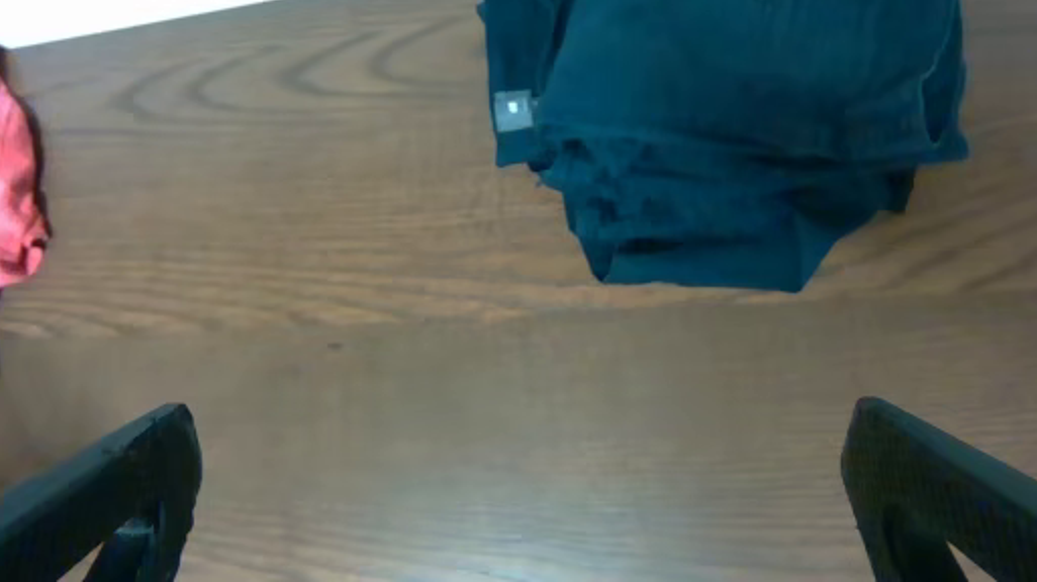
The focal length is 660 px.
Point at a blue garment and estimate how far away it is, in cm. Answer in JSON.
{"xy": [726, 37], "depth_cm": 43.4}
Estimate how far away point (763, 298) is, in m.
0.453
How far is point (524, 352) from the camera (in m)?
0.481
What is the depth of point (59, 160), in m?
0.682
